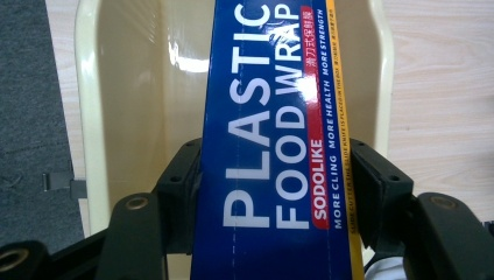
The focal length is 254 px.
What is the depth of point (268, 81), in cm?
9.9
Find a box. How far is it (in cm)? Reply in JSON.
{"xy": [274, 140], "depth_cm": 9.0}
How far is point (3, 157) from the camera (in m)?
0.876
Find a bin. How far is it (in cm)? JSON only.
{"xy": [116, 105], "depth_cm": 14.5}
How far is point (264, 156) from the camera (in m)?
0.088
